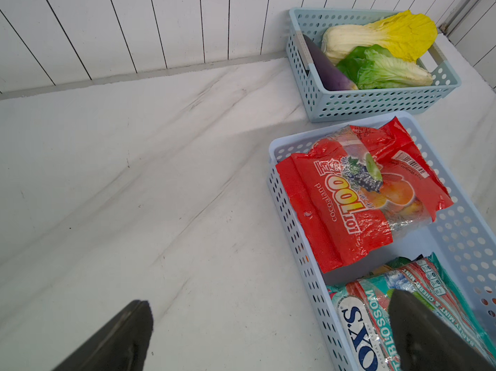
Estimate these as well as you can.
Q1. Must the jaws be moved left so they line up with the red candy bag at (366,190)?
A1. no

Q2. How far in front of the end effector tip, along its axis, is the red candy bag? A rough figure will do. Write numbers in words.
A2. sixteen centimetres

